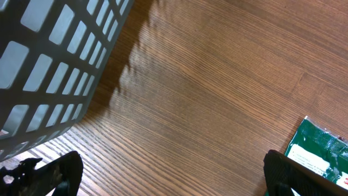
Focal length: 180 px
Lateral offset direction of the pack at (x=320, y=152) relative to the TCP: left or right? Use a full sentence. Compared with the jaws, the pack at (x=320, y=152) is off to the right.
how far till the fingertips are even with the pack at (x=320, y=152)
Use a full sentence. Along the tool axis, the pack at (x=320, y=152) sits beyond the tool tip by 0.126 m.
